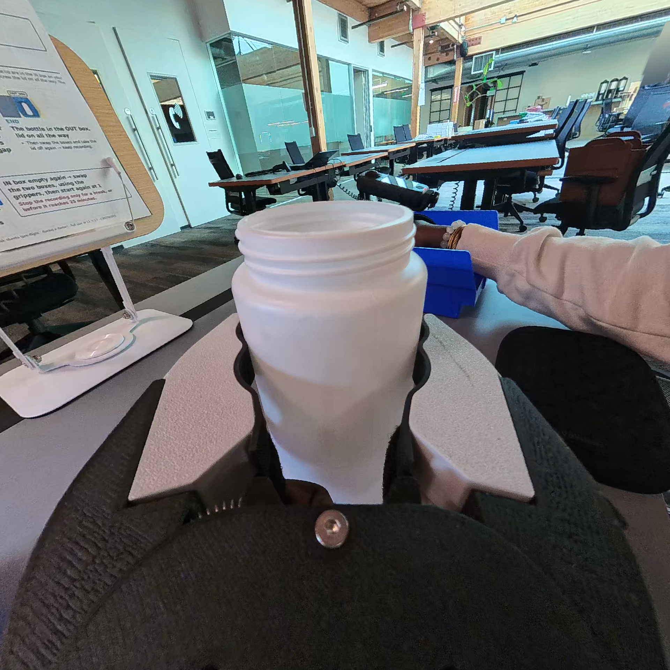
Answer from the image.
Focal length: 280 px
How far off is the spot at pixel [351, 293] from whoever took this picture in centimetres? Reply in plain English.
The spot at pixel [351, 293] is at a depth of 7.7 centimeters.

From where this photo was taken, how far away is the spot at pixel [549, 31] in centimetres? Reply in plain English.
The camera's distance to the spot at pixel [549, 31] comes out to 495.1 centimeters.

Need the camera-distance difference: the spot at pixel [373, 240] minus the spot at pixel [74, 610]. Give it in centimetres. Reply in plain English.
The distance from the camera to the spot at pixel [373, 240] exceeds that to the spot at pixel [74, 610] by 2.9 centimeters.

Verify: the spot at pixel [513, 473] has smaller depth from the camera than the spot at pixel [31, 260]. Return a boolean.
True

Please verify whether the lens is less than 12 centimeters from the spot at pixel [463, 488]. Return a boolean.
True

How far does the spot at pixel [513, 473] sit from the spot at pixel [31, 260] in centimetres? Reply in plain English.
The segment joining the spot at pixel [31, 260] and the spot at pixel [513, 473] has a length of 47.5 centimeters.

